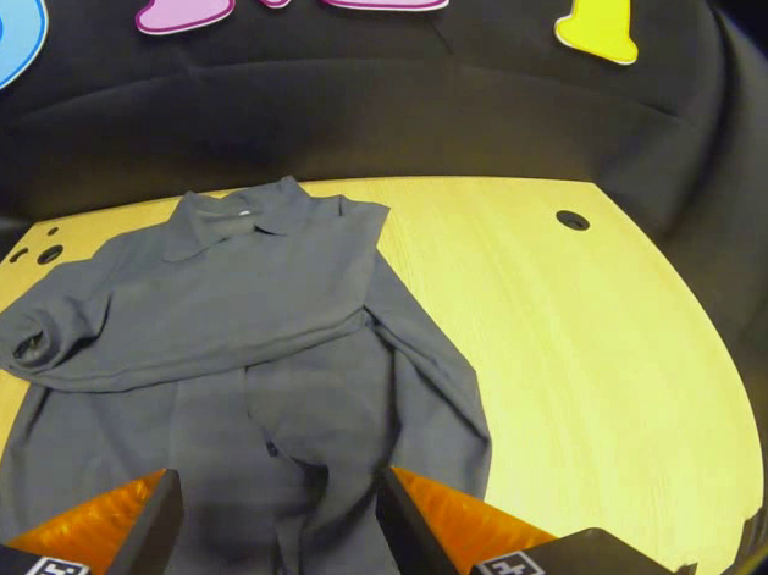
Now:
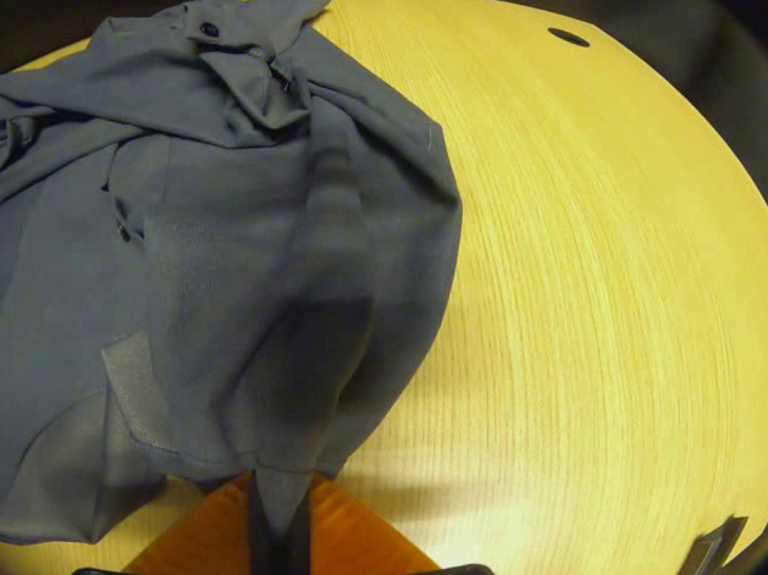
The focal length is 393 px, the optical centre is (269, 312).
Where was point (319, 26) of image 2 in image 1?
[380, 245]
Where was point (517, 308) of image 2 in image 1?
[516, 479]
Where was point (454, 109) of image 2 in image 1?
[481, 334]
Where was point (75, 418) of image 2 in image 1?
[260, 565]
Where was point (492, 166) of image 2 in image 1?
[505, 384]
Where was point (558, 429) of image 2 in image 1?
hidden
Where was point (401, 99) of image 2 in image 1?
[450, 342]
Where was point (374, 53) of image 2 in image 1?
[421, 274]
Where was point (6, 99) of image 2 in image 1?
[107, 275]
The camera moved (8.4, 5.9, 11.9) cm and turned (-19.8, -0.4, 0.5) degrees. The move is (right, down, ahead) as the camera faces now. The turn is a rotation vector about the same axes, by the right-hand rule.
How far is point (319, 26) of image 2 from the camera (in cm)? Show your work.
Match in image 1: (380, 245)
Lens distortion: too large to triangulate
Estimated depth: about 29.2 cm
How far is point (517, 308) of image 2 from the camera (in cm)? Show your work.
Match in image 1: (516, 479)
Lens distortion: too large to triangulate
Estimated depth: about 14.9 cm
